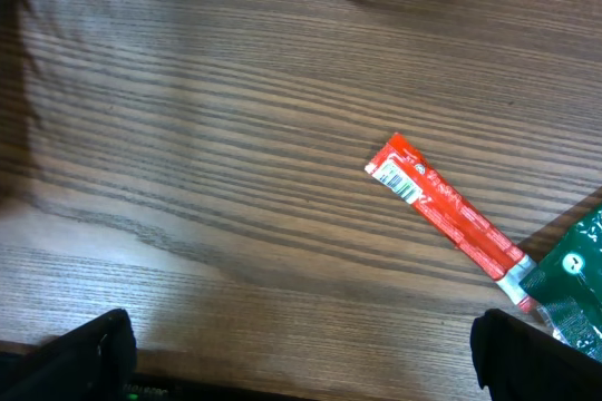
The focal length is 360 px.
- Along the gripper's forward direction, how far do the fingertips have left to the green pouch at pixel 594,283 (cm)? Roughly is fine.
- 13 centimeters
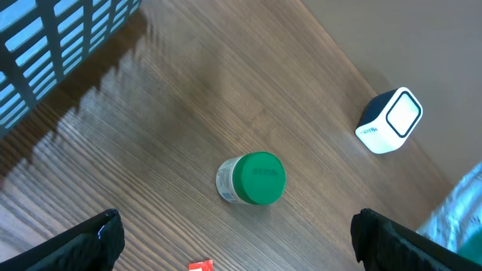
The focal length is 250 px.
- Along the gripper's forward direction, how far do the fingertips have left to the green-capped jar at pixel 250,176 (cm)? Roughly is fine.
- 17 centimeters
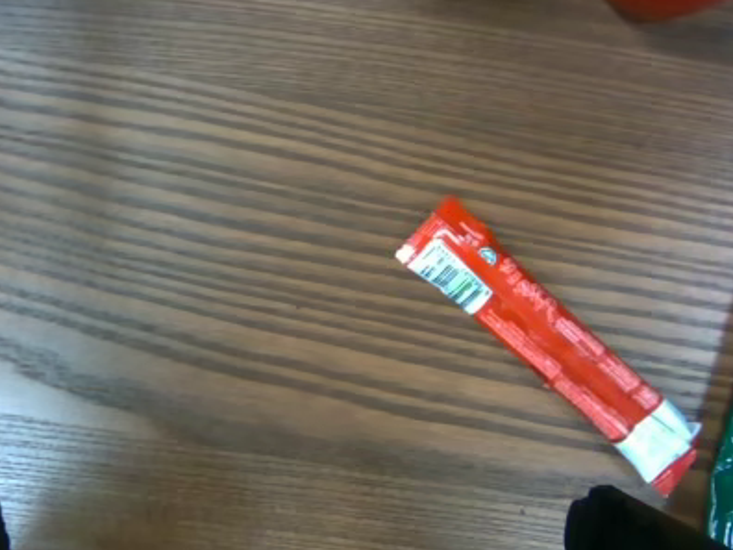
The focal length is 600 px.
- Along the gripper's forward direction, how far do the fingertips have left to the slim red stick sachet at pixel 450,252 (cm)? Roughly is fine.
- 16 centimeters
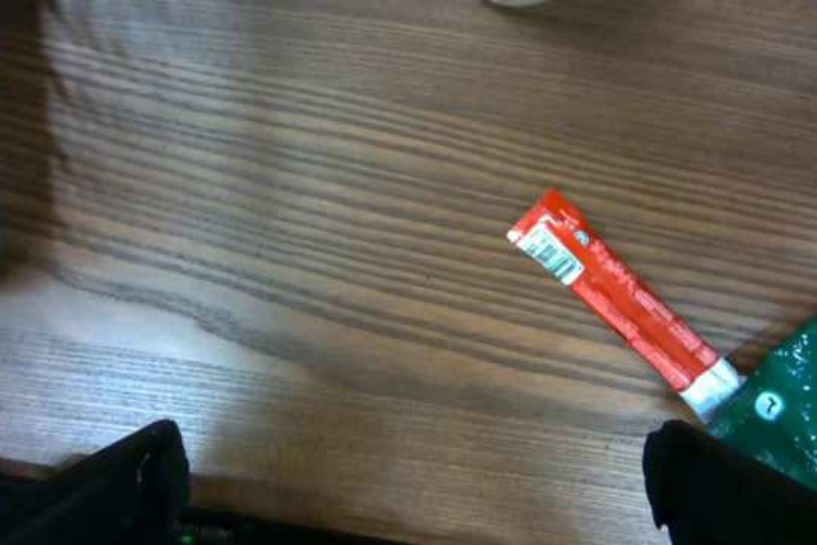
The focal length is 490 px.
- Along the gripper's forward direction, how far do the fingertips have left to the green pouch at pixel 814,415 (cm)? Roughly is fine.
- 12 centimeters
